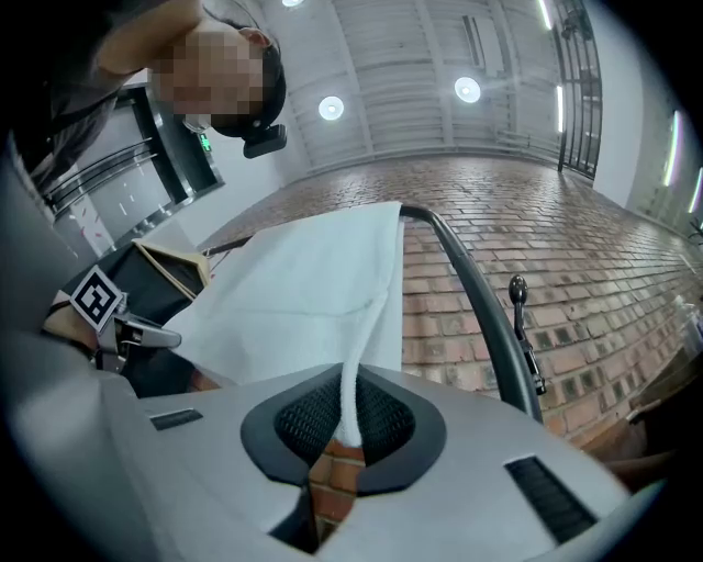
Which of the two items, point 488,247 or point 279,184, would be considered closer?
point 488,247

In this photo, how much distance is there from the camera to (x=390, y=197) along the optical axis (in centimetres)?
103.2

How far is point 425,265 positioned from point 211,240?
2.200 metres

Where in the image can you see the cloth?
[309, 296]

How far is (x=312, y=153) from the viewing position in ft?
12.263

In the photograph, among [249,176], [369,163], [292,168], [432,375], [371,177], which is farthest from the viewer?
[292,168]

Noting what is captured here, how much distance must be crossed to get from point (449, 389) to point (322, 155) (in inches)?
197.00

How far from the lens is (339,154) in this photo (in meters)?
3.690

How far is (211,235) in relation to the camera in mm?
1856

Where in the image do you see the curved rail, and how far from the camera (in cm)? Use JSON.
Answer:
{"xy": [482, 306], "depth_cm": 12.1}

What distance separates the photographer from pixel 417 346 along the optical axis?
0.319 m

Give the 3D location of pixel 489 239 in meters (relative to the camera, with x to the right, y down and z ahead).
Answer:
(0.512, -0.140, 0.507)

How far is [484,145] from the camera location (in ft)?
8.848

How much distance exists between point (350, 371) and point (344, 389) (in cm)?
1.2

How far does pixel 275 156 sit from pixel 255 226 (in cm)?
311.0

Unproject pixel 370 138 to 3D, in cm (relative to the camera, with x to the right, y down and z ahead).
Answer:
(44.4, -333.2, 328.6)

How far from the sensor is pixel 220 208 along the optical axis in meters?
2.060

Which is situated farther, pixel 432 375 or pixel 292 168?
pixel 292 168

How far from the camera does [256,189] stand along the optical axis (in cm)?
274.5
